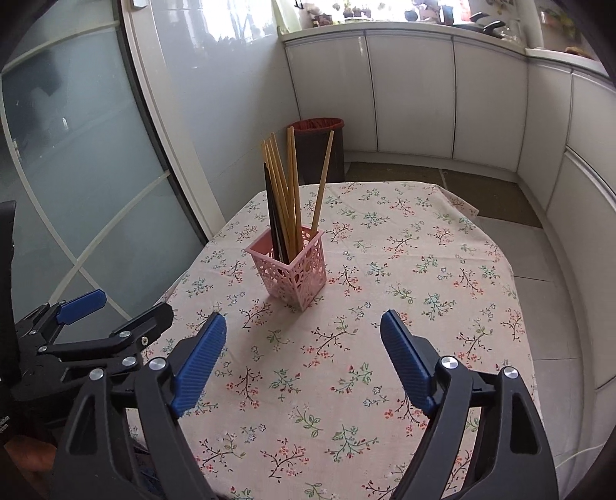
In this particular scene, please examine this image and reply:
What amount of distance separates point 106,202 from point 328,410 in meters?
0.45

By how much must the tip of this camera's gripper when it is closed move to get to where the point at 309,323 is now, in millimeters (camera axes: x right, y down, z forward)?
(7, 60, 196)

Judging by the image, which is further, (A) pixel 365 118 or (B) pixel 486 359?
(A) pixel 365 118

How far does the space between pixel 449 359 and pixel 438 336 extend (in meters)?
0.24

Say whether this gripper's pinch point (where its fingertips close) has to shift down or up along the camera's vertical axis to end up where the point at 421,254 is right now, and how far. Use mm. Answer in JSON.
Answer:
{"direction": "up", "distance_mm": 37}

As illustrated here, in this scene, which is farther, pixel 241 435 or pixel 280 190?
pixel 280 190

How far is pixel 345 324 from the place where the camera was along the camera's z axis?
1.027 feet

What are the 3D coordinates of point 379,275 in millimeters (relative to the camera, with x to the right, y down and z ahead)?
(119, 33, 359)

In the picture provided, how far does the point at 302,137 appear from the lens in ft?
3.00

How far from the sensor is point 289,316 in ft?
1.11

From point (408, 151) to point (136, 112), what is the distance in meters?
1.16

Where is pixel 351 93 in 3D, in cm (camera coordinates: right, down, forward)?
(22.8, -77.2, 93.0)

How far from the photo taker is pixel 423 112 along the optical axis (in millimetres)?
865

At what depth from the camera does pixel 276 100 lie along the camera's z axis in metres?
0.89

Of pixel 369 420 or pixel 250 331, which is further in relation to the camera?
pixel 250 331

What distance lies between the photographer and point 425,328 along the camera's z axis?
0.28 meters

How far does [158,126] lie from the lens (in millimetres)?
340

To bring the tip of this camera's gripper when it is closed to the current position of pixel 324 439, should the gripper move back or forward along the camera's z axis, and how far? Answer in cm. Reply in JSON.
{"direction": "forward", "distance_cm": 7.7}

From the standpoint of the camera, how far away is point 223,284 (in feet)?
1.34

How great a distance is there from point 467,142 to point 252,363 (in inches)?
49.60

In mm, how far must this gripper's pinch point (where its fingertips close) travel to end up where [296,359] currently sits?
188

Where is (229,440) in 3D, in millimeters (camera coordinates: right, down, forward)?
(-92, 229, 216)

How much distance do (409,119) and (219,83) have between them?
85.1cm

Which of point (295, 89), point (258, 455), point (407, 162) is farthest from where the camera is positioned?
point (407, 162)

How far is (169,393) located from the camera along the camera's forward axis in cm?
6.1

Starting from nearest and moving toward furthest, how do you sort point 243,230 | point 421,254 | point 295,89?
point 421,254
point 243,230
point 295,89

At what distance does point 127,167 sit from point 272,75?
0.83 m
